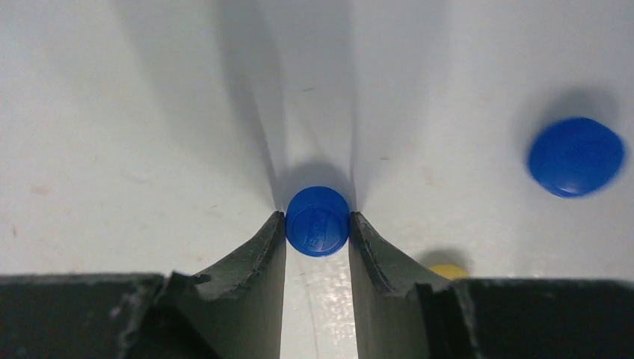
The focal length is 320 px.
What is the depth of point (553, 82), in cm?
11.9
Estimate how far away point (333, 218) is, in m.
0.141
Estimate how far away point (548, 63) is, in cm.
11.6
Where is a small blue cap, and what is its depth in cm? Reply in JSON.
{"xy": [318, 213], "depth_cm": 14.0}
